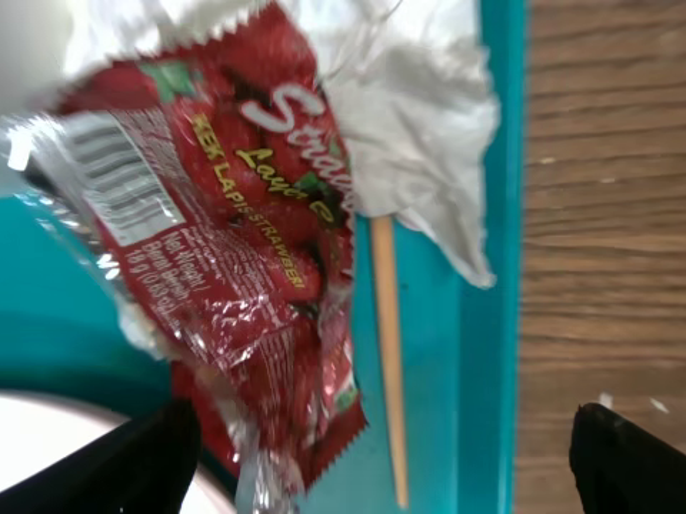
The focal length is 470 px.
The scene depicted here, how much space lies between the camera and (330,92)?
12.1 cm

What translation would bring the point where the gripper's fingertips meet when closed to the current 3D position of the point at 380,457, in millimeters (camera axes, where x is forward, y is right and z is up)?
(72, 6, -39)

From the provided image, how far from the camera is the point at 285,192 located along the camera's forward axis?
0.110 meters

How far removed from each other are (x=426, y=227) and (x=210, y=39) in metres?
0.077

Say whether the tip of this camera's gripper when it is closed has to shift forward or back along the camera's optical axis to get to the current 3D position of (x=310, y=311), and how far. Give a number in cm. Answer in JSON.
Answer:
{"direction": "forward", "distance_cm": 4.9}

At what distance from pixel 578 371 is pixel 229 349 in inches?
5.10

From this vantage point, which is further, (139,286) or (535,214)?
(535,214)

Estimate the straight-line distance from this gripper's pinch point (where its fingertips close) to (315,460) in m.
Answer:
0.056

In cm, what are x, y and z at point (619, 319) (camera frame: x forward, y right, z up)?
(17.0, 10.7, -2.4)

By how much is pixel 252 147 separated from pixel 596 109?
0.414 feet

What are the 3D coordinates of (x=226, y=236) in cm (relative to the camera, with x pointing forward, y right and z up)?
(12.8, -3.1, 0.6)

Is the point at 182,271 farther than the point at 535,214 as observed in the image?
No

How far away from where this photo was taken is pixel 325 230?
0.117 metres

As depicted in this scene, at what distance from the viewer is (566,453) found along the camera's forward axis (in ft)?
0.579

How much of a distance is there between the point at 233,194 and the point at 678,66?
165mm

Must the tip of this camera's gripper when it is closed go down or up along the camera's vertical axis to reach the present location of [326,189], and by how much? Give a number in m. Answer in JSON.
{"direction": "up", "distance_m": 0.050}

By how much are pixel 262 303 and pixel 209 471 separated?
5.6 cm

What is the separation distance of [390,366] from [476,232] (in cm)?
5.6

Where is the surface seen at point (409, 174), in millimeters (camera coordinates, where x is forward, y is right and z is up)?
(131, 19, 23)

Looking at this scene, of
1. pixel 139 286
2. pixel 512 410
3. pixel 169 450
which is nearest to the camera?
pixel 169 450

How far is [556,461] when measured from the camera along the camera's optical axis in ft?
0.580

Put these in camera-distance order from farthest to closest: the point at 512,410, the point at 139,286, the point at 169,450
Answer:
the point at 512,410 → the point at 139,286 → the point at 169,450

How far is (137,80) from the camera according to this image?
0.094 meters

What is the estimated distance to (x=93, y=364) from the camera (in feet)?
0.508

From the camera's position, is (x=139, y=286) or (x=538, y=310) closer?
(x=139, y=286)

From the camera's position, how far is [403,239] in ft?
0.506

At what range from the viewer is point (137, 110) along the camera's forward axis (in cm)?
10.1
